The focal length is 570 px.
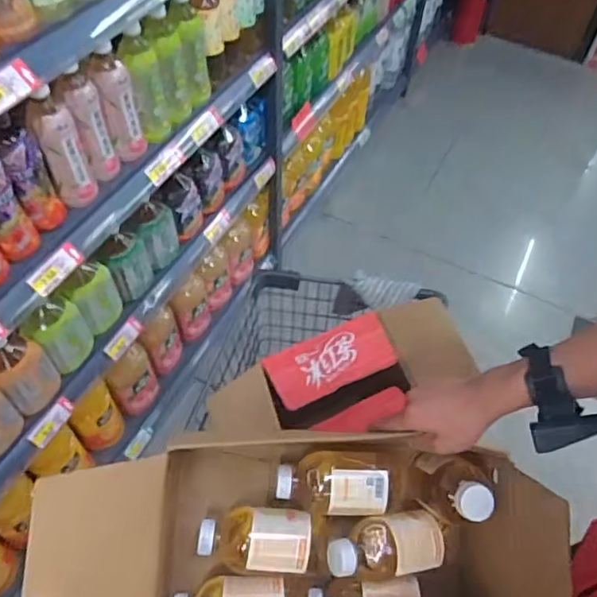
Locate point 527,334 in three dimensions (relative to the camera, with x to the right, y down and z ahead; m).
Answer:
(0.816, 0.127, 1.979)

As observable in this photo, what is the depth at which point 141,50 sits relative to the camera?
0.92 metres

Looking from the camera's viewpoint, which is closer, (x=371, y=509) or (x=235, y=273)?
(x=371, y=509)

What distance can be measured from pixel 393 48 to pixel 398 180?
49.7cm

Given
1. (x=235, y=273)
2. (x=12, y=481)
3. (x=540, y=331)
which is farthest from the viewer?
(x=540, y=331)

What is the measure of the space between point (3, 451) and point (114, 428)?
36.6 centimetres

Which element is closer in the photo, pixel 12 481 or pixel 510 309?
pixel 12 481

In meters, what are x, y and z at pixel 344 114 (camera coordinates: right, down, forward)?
(0.163, -0.644, 1.983)

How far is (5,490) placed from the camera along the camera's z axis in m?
1.06

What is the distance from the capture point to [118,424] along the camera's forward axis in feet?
4.51

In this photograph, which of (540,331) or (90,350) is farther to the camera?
(540,331)

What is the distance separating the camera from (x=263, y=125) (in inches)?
57.30

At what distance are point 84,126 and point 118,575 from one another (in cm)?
66.9

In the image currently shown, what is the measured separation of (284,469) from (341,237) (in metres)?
1.36

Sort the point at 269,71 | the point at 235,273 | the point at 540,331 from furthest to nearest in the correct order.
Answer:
the point at 540,331
the point at 235,273
the point at 269,71

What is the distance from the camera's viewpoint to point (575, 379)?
535mm

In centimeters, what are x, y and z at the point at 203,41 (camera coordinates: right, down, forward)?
(-17.5, -47.8, 107.4)

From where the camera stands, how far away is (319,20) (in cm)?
144.5

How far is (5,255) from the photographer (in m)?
0.88

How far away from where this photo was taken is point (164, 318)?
1.44 metres

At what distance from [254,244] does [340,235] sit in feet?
1.39

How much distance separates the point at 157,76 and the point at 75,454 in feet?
2.67

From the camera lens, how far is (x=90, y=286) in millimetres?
1076
